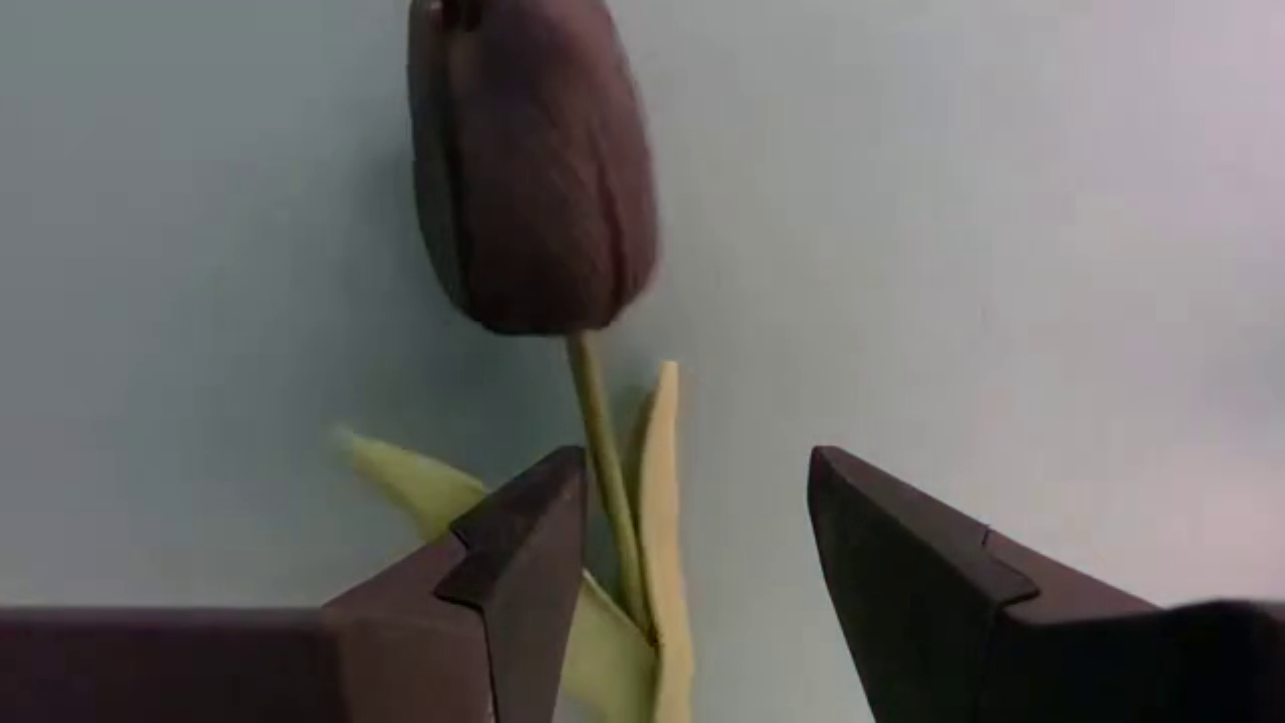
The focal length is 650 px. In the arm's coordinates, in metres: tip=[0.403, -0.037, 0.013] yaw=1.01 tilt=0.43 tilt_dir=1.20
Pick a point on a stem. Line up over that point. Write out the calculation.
Stem: at (587, 374)
Spot straight below the gripper: (661, 443)
Gap right in the image ≈ -0.015 m
Gap up in the image ≈ 0.016 m
Image right, in the arm's axes = (cos(yaw), sin(yaw)) = (cos(1.01), sin(1.01)) = (0.532, 0.847)
Image up, in the arm's axes = (-sin(yaw), cos(yaw)) = (-0.847, 0.532)
Move = gap right × image right + gap up × image up = -0.015 × (0.532, 0.847) + 0.016 × (-0.847, 0.532) = (-0.022, -0.004) m
Target = tip + move = (0.403, -0.037) + (-0.022, -0.004) = (0.381, -0.041) m
Distance to move = √((-0.022)² + (-0.004)²) = 0.022 m
Lined up before moving (within 0.02 m)? 0.022 ≥ 0.02, so no
